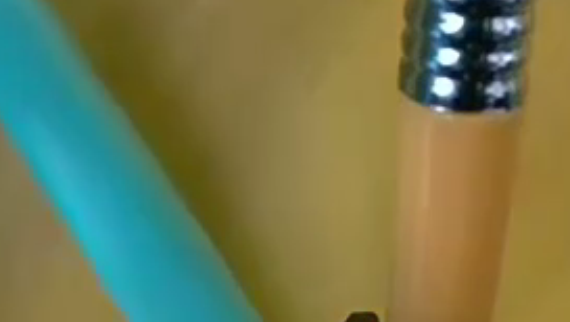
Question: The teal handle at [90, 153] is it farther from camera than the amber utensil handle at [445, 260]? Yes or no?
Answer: Yes

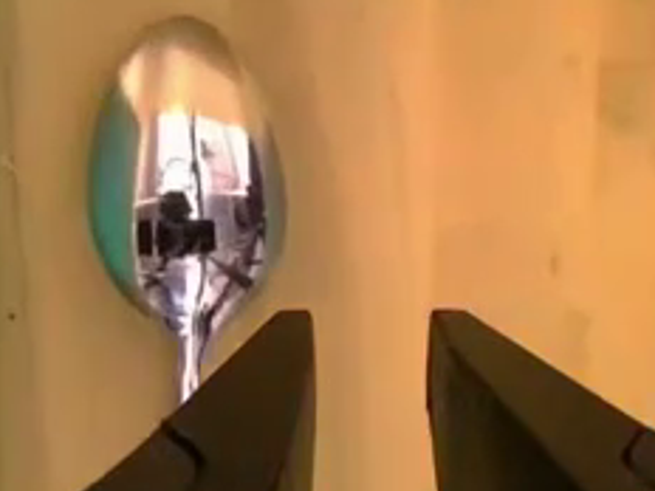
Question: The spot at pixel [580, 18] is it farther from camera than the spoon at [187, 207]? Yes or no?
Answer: Yes

